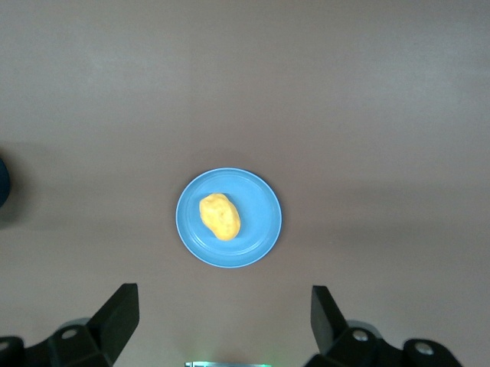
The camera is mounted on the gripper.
lateral correction for the potato - left: 3.3 cm
sensor-to-potato distance - 51.8 cm
